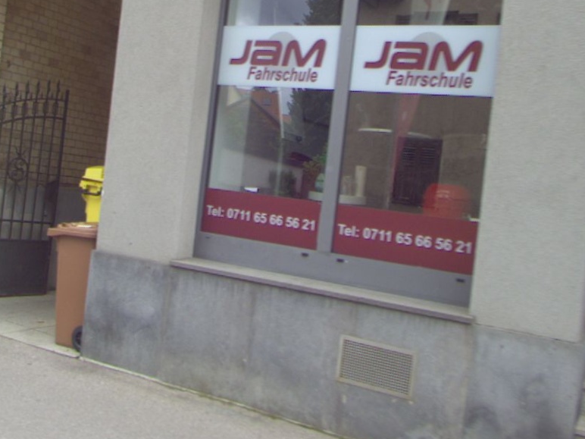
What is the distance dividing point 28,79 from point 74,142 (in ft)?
3.17

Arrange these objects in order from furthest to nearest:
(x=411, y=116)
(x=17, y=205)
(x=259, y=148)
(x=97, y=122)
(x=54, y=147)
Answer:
(x=97, y=122)
(x=54, y=147)
(x=17, y=205)
(x=259, y=148)
(x=411, y=116)

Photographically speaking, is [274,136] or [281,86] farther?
[274,136]

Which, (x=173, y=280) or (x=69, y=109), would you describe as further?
(x=69, y=109)

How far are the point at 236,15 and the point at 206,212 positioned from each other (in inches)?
55.3

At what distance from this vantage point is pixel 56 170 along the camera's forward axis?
7938 mm

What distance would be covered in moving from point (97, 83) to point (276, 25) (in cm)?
320

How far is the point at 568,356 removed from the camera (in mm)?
3997

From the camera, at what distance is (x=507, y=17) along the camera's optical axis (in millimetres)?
4131

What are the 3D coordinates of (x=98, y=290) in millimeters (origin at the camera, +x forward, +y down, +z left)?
(5251, 485, 1391)

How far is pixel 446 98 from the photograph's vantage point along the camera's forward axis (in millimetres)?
4512

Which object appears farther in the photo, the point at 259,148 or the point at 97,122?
the point at 97,122

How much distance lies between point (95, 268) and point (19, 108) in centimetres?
283

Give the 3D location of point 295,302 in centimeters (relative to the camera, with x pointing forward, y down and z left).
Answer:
(461, 48, 0)

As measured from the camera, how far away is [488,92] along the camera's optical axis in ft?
14.5

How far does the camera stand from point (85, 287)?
218 inches

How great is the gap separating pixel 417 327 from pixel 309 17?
3.74m

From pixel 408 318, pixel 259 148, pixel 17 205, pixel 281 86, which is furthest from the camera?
pixel 17 205

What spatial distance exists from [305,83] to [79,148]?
4.10 m

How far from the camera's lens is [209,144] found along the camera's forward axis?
520 cm

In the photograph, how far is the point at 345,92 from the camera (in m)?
4.74

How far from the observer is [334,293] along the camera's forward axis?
4.66 meters

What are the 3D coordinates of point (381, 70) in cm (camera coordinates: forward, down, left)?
(468, -89, -54)
